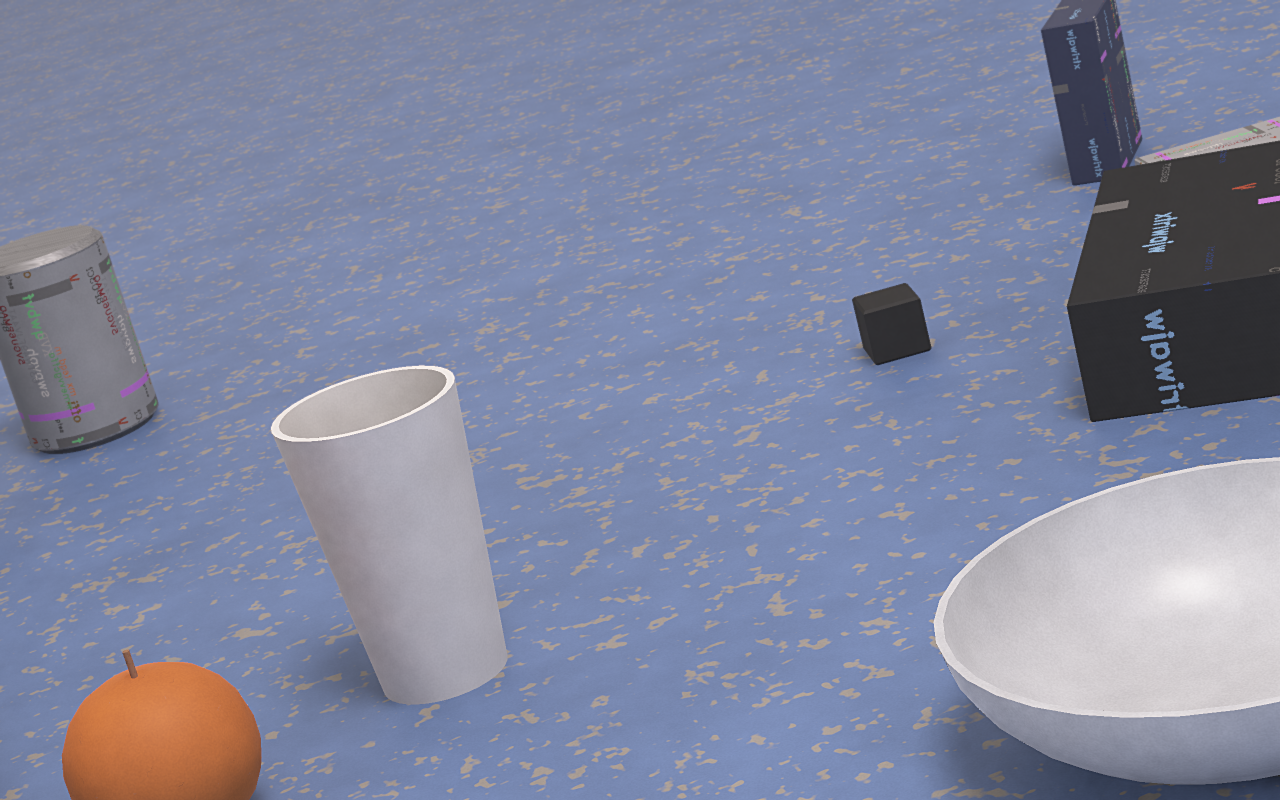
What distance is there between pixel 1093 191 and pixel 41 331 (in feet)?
1.877

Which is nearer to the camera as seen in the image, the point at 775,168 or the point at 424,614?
the point at 424,614

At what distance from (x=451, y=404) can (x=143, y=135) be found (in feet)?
4.639

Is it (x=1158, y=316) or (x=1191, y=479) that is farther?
(x=1158, y=316)

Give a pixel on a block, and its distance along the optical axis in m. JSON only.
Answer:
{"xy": [891, 323], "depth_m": 1.178}

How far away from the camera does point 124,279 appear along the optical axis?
1750 millimetres

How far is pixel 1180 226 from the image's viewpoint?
3.583 feet

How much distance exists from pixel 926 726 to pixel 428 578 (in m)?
0.203

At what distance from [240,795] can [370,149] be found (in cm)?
113.3

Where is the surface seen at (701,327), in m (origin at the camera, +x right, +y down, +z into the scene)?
(0.032, -0.038, 1.310)

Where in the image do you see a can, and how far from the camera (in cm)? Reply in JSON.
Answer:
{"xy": [70, 342], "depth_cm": 136.2}

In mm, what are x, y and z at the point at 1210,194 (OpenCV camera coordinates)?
(254, -92, 1124)

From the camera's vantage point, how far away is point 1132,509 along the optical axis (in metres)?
0.858

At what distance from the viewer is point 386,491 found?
91.7cm

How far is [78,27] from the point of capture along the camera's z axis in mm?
3107

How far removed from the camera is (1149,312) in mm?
1026

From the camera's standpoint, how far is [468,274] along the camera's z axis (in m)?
1.529

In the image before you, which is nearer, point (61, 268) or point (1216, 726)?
point (1216, 726)

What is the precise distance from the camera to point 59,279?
1.353 m
